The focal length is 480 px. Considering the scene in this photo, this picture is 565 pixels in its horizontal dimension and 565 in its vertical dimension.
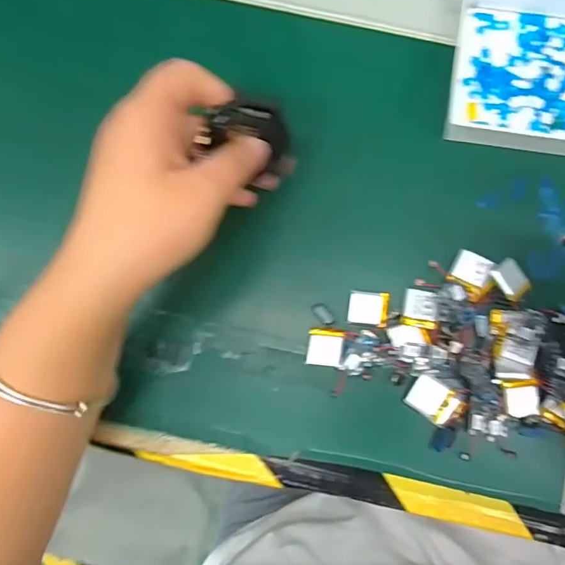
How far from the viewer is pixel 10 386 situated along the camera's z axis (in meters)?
0.245

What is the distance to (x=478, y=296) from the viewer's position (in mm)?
280

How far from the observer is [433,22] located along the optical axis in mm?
317

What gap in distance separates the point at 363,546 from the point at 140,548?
87.7 centimetres

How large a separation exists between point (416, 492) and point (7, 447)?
0.694 feet

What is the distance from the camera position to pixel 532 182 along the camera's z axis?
0.947 feet

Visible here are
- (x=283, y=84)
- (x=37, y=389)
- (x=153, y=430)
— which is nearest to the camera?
(x=37, y=389)

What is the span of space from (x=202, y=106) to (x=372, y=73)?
13.5 cm

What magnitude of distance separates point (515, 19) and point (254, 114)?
0.196m

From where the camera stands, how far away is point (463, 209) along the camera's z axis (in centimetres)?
30.0

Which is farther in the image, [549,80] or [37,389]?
[549,80]

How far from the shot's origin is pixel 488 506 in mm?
267

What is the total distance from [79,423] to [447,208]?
0.246m

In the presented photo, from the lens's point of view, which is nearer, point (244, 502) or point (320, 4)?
point (320, 4)

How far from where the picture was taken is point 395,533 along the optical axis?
34.8 centimetres

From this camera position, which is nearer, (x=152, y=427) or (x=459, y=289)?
(x=459, y=289)

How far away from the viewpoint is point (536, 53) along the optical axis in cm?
29.8

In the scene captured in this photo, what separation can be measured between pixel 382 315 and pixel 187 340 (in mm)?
123

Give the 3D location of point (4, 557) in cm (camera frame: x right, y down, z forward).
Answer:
(-13.1, 13.5, 26.3)

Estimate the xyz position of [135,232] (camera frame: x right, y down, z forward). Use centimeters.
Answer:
(-6.4, -2.3, 23.8)

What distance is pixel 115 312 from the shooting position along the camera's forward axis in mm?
246

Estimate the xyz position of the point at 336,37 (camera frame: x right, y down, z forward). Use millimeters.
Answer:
(41, -170, 337)

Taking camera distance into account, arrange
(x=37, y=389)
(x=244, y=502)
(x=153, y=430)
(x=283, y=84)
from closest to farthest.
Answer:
(x=37, y=389)
(x=153, y=430)
(x=283, y=84)
(x=244, y=502)
